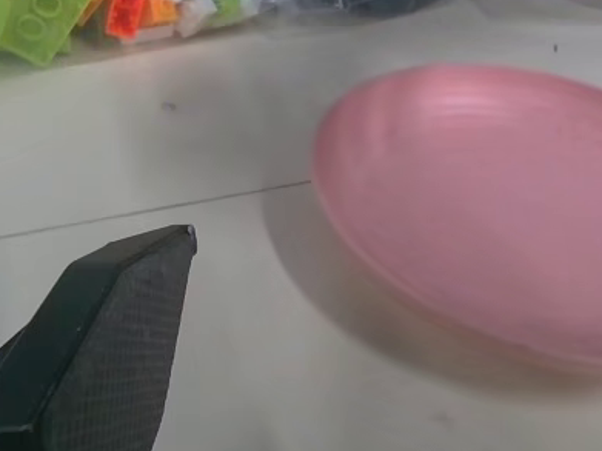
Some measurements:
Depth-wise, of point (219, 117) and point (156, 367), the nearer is point (156, 367).
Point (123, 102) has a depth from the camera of 35.1 cm.
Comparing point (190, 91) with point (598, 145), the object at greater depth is point (190, 91).
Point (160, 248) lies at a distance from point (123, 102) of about 28.3 cm.
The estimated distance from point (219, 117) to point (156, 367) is 26.5 cm.
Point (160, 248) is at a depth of 9.1 cm.
